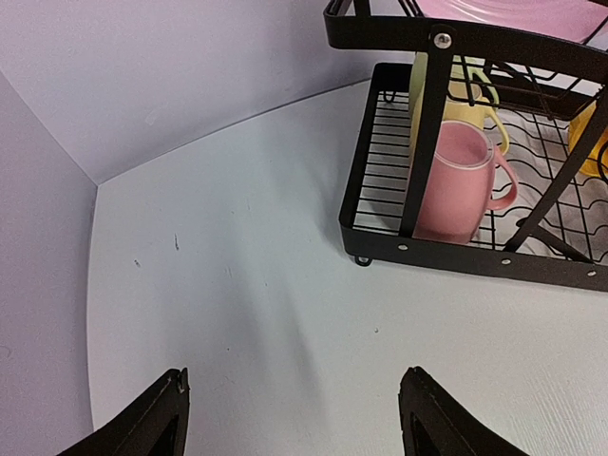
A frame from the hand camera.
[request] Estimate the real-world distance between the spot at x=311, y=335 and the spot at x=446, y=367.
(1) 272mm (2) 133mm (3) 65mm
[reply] 2
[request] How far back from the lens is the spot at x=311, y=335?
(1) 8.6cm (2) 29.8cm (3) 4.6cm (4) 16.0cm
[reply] 2
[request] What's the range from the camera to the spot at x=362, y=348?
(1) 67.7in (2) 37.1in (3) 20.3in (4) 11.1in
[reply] 4
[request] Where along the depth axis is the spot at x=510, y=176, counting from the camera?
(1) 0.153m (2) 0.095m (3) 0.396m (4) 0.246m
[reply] 4
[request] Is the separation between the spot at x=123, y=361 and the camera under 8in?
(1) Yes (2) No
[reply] 2
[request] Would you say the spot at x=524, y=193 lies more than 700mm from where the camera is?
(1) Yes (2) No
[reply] 2
